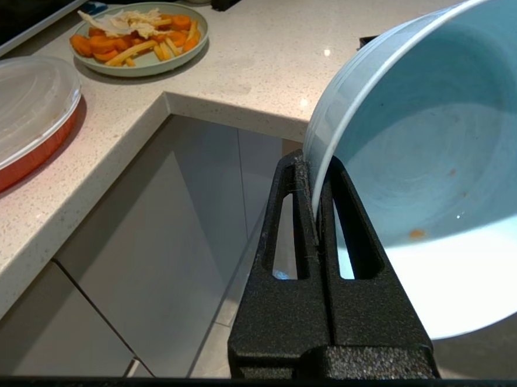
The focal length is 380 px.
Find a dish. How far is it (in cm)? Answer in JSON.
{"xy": [147, 65], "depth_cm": 48.9}
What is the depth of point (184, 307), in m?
0.794
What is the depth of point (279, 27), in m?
0.620
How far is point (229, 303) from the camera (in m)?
1.146
